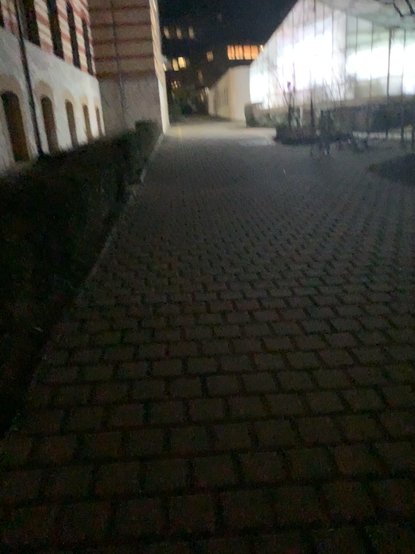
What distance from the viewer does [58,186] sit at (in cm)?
407

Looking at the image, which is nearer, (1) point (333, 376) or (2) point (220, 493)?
(2) point (220, 493)

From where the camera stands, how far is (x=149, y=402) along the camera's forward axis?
2334mm

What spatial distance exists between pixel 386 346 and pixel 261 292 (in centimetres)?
113

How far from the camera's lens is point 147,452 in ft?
6.57

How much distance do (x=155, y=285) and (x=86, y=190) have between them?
1640 millimetres

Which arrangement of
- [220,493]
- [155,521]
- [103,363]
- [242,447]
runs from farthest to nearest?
[103,363]
[242,447]
[220,493]
[155,521]

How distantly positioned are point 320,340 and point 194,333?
2.65 ft

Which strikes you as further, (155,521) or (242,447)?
(242,447)

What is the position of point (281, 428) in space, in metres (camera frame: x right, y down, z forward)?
(0.35, 0.73, 2.12)

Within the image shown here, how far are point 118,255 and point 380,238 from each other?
275cm

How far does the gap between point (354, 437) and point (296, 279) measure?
1.93 metres

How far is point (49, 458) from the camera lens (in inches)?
78.2

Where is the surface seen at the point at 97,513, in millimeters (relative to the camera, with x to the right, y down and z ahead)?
(-408, 903, 1707)

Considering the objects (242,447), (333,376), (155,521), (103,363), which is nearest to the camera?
(155,521)

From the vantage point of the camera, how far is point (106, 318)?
3.29 meters

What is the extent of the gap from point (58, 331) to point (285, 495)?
1922 mm

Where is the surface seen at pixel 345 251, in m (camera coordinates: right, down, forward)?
(1.37, -0.20, 4.49)

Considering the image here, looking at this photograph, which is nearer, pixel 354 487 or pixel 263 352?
pixel 354 487

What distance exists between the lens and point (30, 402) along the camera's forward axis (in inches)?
92.8

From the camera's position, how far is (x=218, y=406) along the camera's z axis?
2.29 m

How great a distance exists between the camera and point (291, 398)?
2334mm

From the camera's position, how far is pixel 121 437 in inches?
82.6
